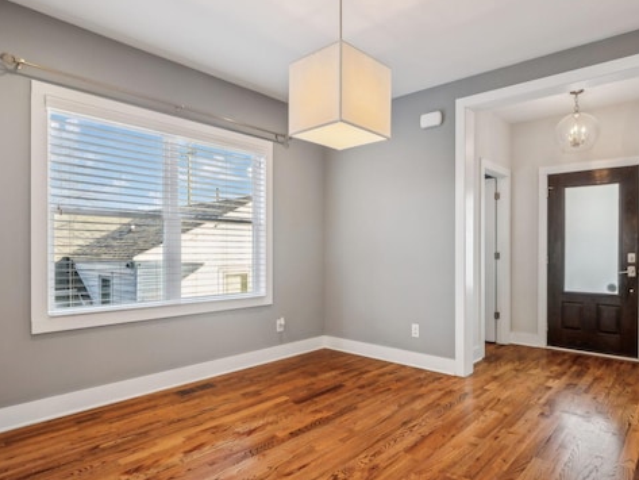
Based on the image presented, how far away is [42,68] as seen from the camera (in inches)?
119

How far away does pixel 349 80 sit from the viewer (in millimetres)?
2209

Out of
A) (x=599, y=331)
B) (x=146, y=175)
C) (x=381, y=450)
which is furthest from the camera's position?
(x=599, y=331)

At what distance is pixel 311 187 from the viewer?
480 cm

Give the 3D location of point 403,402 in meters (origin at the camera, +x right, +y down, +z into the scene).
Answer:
(0.65, 1.25, 3.08)

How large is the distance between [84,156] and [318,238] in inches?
95.9

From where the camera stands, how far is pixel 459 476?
203 cm

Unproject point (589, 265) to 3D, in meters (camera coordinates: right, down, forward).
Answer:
(3.12, 0.29, 4.39)

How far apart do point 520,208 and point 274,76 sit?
3.33 meters

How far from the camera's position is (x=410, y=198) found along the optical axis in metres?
4.10

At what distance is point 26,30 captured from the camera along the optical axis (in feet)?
9.80

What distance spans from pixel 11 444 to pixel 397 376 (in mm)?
2771

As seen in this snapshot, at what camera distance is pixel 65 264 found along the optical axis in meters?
3.14

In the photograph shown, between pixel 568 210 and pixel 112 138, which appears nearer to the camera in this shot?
pixel 112 138

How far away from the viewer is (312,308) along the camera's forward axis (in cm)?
479

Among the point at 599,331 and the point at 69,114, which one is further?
the point at 599,331

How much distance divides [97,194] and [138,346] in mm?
1226

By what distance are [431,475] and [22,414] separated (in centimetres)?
266

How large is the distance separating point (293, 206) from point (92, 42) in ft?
7.28

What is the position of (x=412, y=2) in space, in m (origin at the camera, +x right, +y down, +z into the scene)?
(0.61, -1.53, 2.63)

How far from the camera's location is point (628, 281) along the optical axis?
412 cm

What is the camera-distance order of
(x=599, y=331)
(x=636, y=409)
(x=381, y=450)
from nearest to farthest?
(x=381, y=450) → (x=636, y=409) → (x=599, y=331)
